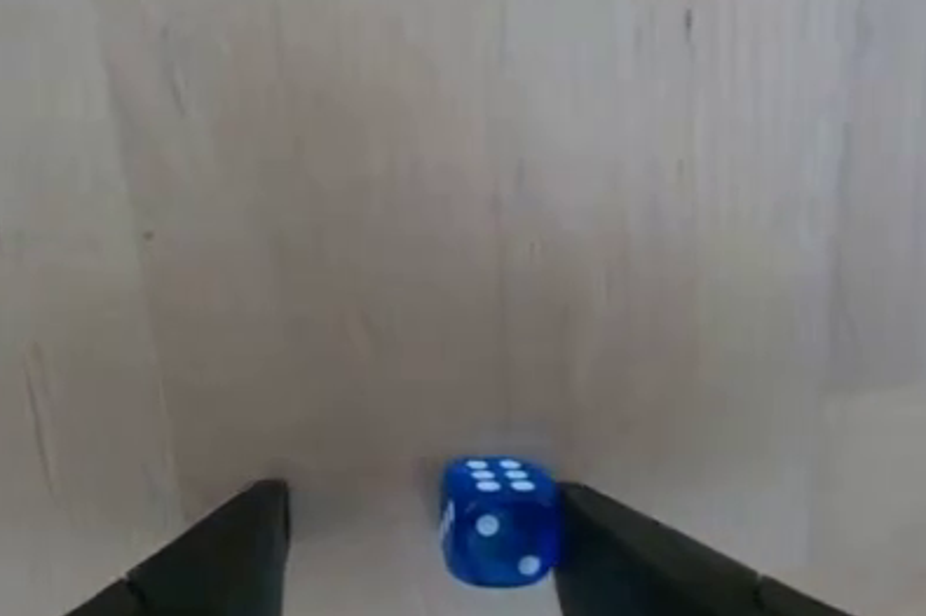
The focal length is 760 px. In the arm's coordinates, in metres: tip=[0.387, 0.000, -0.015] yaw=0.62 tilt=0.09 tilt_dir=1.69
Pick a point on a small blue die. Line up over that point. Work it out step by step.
Small blue die: pixel (500, 523)
Going straight down, the gripper lands at: (428, 514)
Error right in the picture ≈ 0.007 m
Error up in the picture ≈ 0.006 m
Picture right, in the arm's axes = (cos(yaw), sin(yaw)) = (cos(0.62), sin(0.62)) = (0.814, 0.581)
Picture up, in the arm's axes = (-sin(yaw), cos(yaw)) = (-0.581, 0.814)
Move = error right × picture right + error up × picture up = 0.007 × (0.814, 0.581) + 0.006 × (-0.581, 0.814) = (0.002, 0.009) m
Target = tip + move = (0.387, 0.000) + (0.002, 0.009) = (0.389, 0.009) m
Length of the move = √(0.002² + 0.009²) = 0.009 m
Lined up before moving (within 0.02 m)? 0.009 < 0.02, so yes
